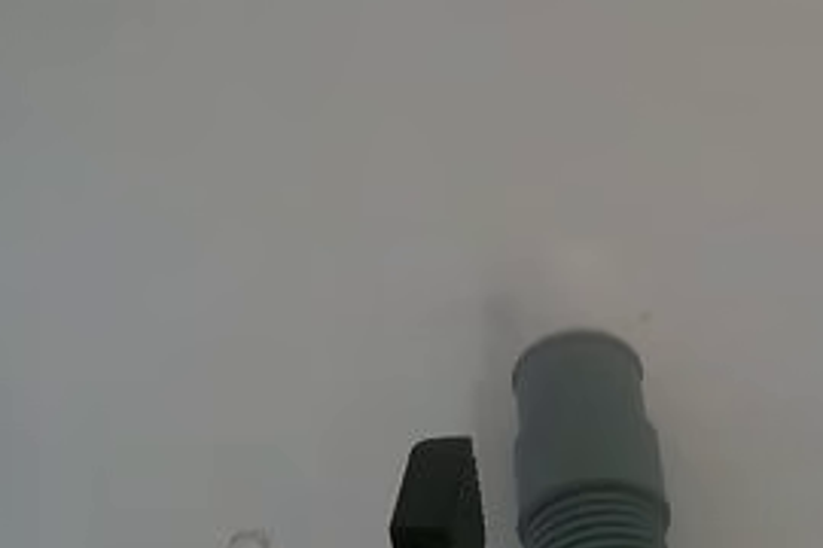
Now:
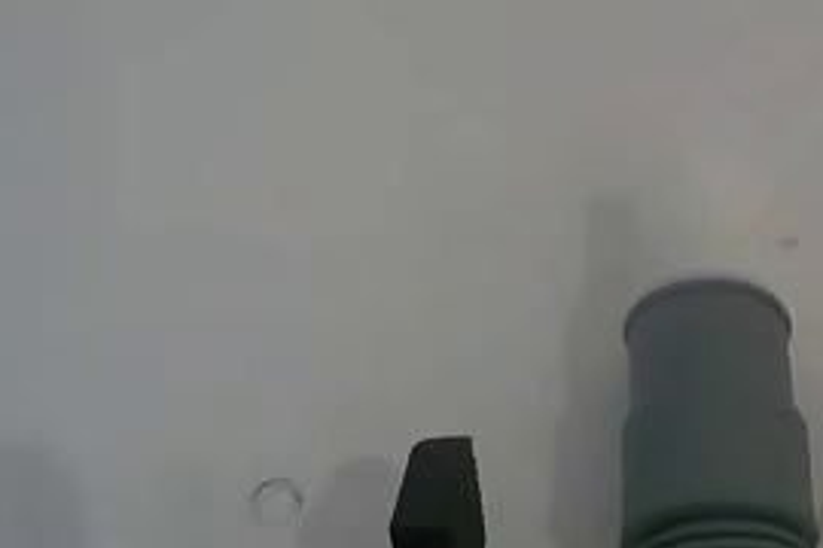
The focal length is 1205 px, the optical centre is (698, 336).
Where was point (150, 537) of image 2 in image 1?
out of view
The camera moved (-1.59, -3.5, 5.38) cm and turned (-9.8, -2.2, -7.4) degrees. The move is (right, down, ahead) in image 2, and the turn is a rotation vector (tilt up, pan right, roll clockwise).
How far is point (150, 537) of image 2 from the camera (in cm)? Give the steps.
Match in image 1: out of view, so can't triangulate
Depth ≈ 17.5 cm
